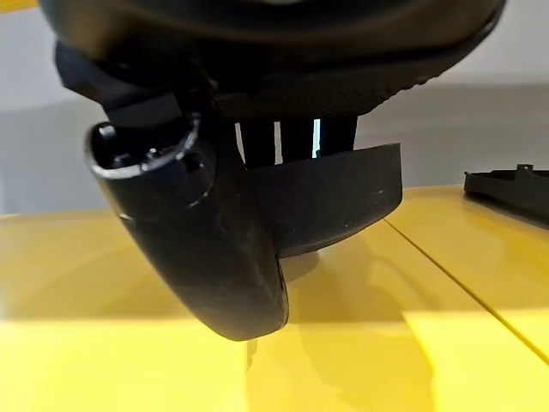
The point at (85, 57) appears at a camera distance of 5 cm.
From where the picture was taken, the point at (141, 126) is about 6 cm away.
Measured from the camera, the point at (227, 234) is 6 cm away.
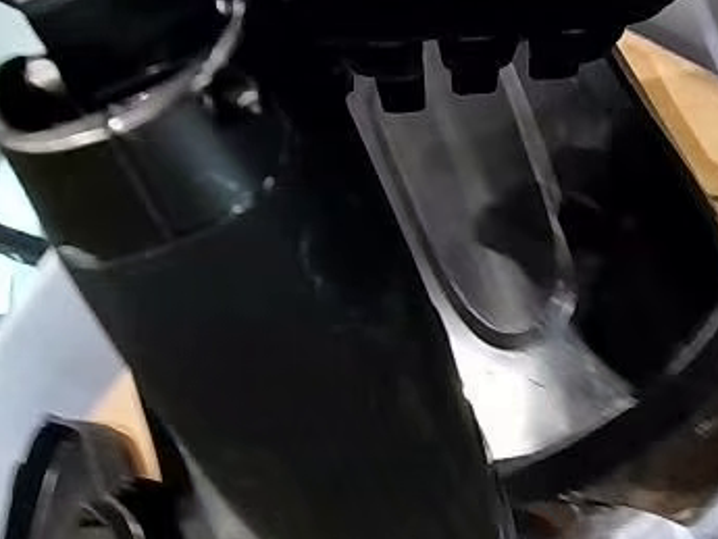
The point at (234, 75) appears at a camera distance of 6 cm.
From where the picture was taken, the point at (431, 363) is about 8 cm away.
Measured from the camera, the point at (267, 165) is 6 cm away.
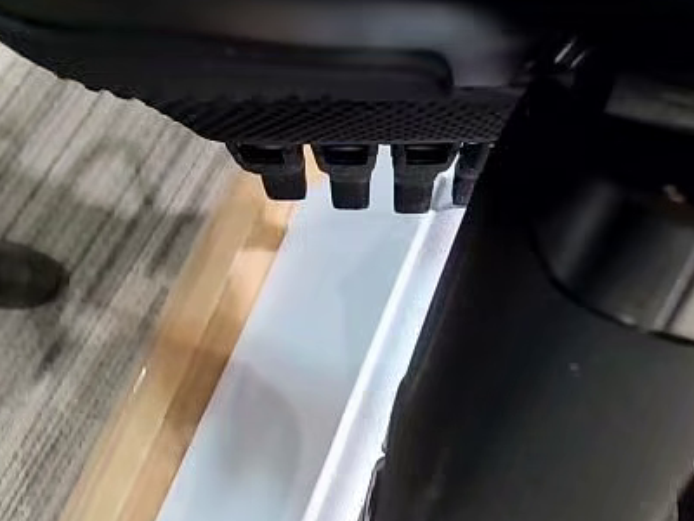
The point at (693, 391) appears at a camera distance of 7 cm.
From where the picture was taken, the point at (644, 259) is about 6 cm away.
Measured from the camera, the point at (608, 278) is 6 cm away.
